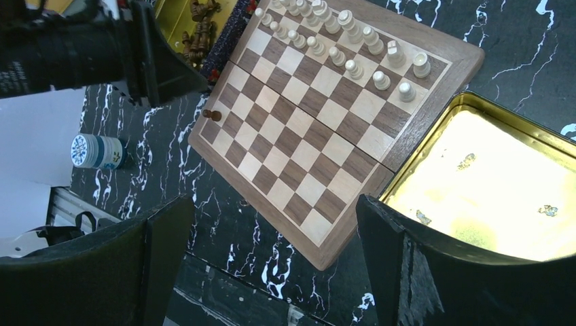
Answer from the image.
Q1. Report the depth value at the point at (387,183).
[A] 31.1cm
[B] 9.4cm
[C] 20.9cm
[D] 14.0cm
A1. A

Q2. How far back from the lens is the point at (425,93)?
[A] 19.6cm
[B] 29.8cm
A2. B

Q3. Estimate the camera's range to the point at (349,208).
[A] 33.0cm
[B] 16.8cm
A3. A

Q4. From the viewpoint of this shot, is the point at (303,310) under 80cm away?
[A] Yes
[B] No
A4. A

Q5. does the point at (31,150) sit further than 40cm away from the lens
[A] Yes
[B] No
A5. A

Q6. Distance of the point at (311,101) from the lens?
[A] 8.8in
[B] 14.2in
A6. B

